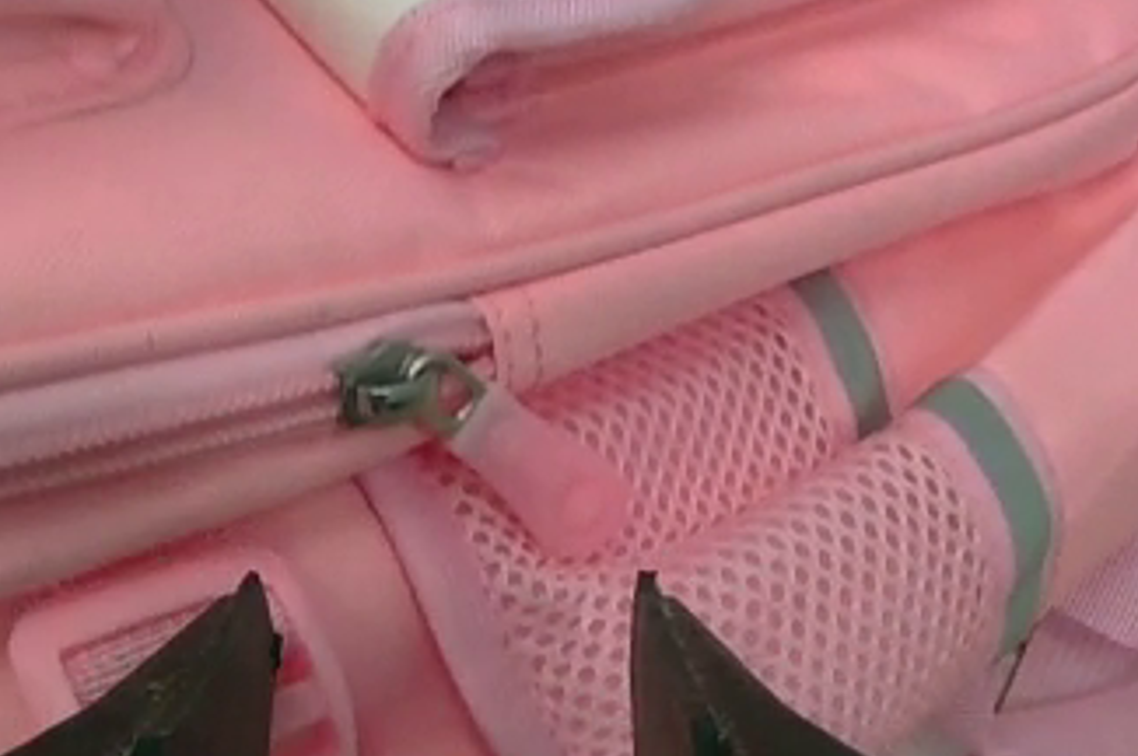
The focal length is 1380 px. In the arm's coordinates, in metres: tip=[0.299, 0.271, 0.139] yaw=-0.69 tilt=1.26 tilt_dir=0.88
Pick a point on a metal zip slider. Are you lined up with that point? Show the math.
Metal zip slider: at (558, 488)
Spot straight below the gripper: (450, 675)
Offset right in the picture ≈ 0.013 m
Offset up in the picture ≈ 0.021 m
Picture right, in the arm's axes = (cos(yaw), sin(yaw)) = (cos(-0.69), sin(-0.69)) = (0.771, -0.637)
Picture up, in the arm's axes = (-sin(yaw), cos(yaw)) = (0.637, 0.771)
Move = offset right × picture right + offset up × picture up = 0.013 × (0.771, -0.637) + 0.021 × (0.637, 0.771) = (0.023, 0.008) m
New position = tip + move = (0.299, 0.271) + (0.023, 0.008) = (0.322, 0.279) m
Distance to move = √(0.023² + 0.008²) = 0.024 m
Lined up (within 0.02 m)? 0.024 ≥ 0.02, so no
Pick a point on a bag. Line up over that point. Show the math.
Bag: at (639, 131)
Spot straight below the gripper: (450, 675)
Offset right in the picture ≈ 0.025 m
Offset up in the picture ≈ 0.071 m
Picture right, in the arm's axes = (cos(yaw), sin(yaw)) = (cos(-0.69), sin(-0.69)) = (0.771, -0.637)
Picture up, in the arm's axes = (-sin(yaw), cos(yaw)) = (0.637, 0.771)
Move = offset right × picture right + offset up × picture up = 0.025 × (0.771, -0.637) + 0.071 × (0.637, 0.771) = (0.065, 0.039) m
New position = tip + move = (0.299, 0.271) + (0.065, 0.039) = (0.364, 0.310) m
Distance to move = √(0.065² + 0.039²) = 0.076 m
Already lined up (within 0.02 m)? 0.076 ≥ 0.02, so no
